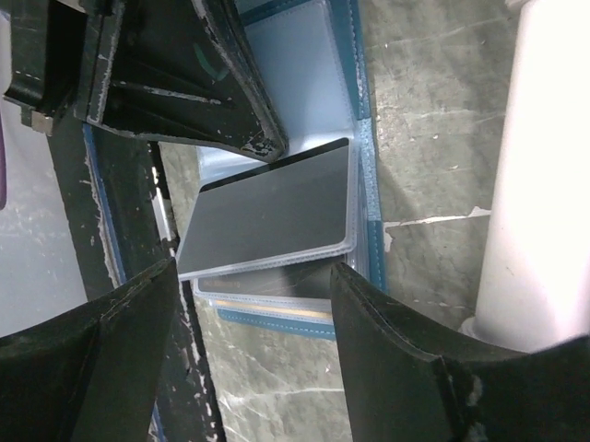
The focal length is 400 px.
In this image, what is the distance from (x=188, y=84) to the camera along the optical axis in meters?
0.152

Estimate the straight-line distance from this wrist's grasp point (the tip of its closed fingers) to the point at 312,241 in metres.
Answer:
0.025

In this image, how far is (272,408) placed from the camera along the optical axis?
233 mm

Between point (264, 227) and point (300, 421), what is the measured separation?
4.78 inches

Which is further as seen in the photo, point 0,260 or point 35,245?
point 0,260

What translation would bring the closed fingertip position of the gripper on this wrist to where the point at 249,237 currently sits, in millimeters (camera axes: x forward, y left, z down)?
(24, 4, -11)

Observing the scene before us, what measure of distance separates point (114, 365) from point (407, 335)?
2.44 inches

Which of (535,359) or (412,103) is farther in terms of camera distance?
(412,103)

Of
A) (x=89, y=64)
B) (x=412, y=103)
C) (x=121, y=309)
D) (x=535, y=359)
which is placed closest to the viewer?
(x=535, y=359)

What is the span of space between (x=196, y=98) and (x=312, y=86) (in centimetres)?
5.3

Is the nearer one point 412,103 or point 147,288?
point 147,288

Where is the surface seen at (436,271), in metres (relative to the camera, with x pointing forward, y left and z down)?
(0.168, -0.058, 0.021)

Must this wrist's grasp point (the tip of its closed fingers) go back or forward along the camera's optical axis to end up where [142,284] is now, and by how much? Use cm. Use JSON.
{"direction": "back", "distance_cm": 3.8}

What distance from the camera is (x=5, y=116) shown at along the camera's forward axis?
13.44 inches

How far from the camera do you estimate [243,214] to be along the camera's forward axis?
7.22 inches

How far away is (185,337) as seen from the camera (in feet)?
0.861

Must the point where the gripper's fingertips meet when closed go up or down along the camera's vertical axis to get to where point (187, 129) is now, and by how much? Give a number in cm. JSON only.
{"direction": "up", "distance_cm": 5.7}

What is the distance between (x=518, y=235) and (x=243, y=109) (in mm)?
109

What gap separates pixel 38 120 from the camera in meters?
0.127

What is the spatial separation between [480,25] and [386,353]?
125mm

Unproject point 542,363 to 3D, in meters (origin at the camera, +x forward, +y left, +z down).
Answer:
(0.039, -0.023, 0.013)

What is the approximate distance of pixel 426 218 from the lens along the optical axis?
0.546ft

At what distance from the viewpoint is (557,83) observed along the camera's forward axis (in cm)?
8.9

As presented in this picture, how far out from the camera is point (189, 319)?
25.9 centimetres

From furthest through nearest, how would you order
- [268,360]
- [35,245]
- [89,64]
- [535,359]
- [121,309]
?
[35,245] → [268,360] → [89,64] → [121,309] → [535,359]

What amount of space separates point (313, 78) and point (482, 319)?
12.0 cm

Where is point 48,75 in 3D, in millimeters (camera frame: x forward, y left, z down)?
(122, 79, -47)
